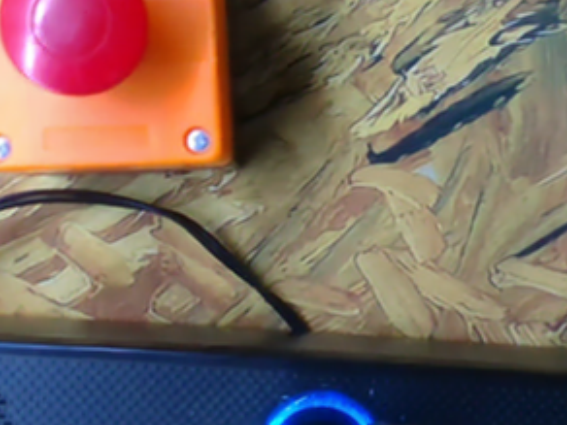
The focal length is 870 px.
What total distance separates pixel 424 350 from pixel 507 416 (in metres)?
0.037

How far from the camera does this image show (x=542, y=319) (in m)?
0.318

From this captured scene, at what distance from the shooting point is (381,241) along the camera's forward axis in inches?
12.63

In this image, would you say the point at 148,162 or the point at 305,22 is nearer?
the point at 148,162

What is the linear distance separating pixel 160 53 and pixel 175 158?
3.1 centimetres

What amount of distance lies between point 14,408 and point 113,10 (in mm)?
125

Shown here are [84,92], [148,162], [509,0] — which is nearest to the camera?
[84,92]

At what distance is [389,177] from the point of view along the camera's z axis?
321 mm

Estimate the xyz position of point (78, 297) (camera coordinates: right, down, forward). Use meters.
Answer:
(-0.075, 0.031, 0.327)

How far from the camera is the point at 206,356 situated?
27.1cm

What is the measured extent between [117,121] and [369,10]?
0.363 ft

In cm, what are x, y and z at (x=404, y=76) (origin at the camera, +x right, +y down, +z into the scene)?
(4.5, -5.0, 32.0)

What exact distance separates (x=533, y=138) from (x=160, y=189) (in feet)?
0.454

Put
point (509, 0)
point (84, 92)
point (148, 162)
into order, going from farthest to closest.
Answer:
point (509, 0) > point (148, 162) > point (84, 92)

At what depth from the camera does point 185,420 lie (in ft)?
0.890

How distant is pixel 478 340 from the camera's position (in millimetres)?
319

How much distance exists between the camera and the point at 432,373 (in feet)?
0.874

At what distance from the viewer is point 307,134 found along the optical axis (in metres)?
0.322

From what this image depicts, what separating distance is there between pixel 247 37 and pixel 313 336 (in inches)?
4.38

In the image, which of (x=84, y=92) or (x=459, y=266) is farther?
(x=459, y=266)

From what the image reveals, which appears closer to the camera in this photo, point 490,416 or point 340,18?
point 490,416

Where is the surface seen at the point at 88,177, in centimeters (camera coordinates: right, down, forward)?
(-7.2, -1.3, 32.7)

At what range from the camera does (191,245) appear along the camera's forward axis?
0.325 metres
